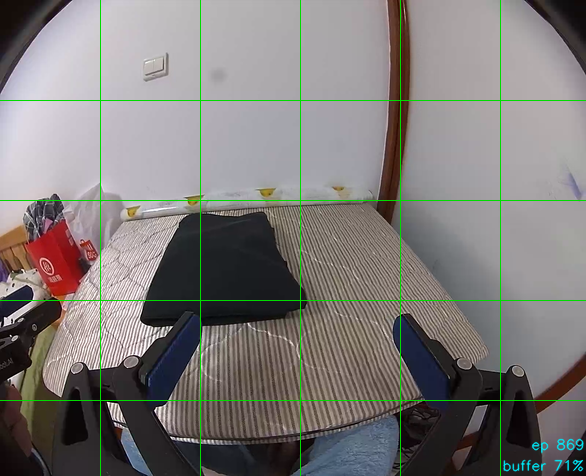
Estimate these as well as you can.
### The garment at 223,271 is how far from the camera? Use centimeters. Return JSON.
{"estimate_cm": 37.8}

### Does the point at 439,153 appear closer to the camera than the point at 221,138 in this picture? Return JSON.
{"estimate": true}

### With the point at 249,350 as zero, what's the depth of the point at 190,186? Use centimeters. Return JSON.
{"estimate_cm": 36.3}

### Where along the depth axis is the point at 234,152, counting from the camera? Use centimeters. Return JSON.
{"estimate_cm": 65.2}

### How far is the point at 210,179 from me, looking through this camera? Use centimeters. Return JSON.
{"estimate_cm": 68.4}

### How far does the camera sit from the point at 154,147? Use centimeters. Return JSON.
{"estimate_cm": 58.1}

